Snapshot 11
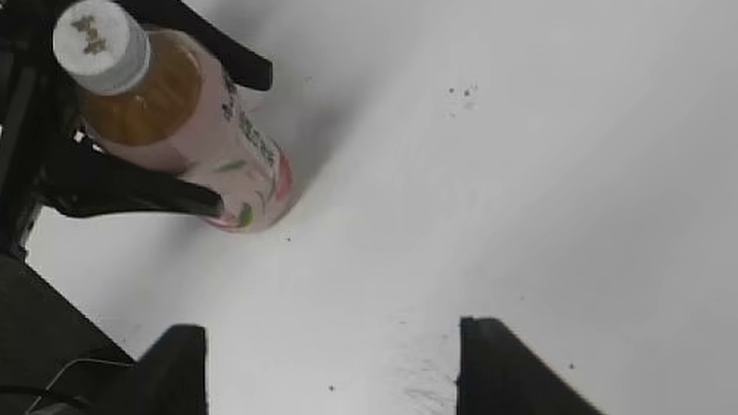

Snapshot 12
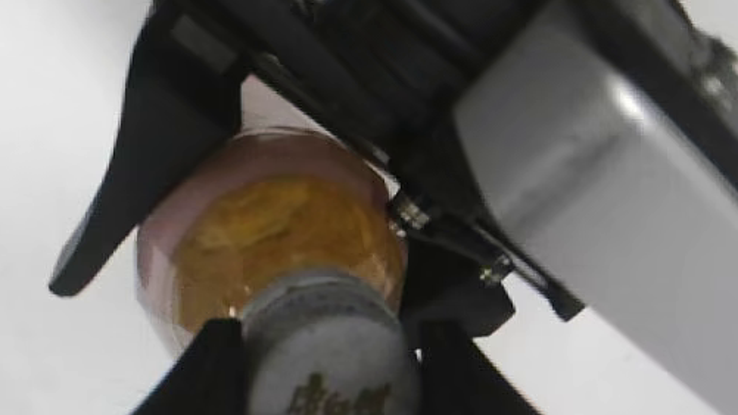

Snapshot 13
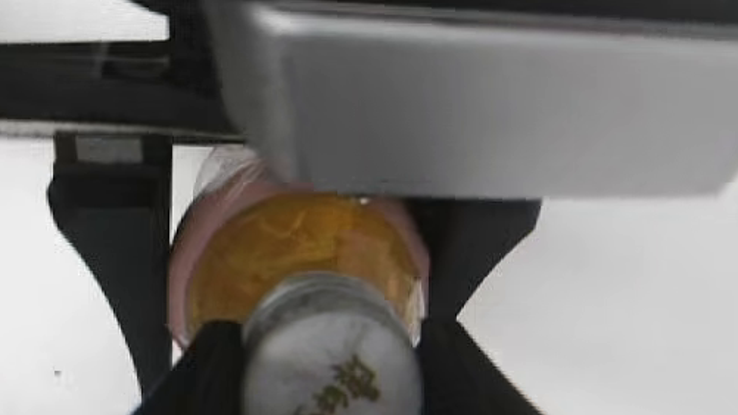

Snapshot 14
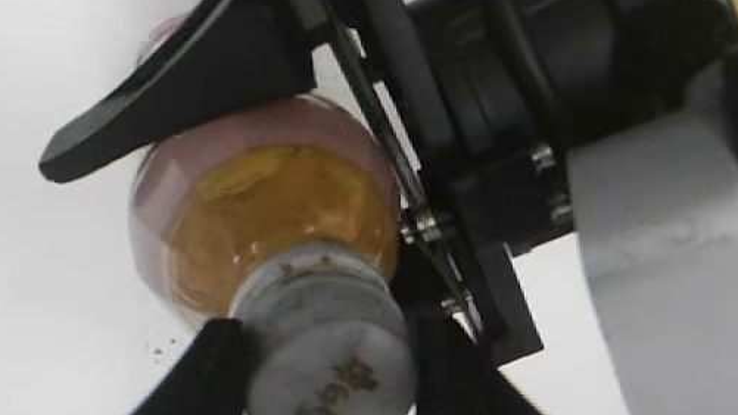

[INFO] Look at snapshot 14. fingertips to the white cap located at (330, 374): 0.6 centimetres
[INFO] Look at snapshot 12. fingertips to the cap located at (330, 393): 0.6 centimetres
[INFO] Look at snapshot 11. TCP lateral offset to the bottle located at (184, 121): 5.6 centimetres to the left
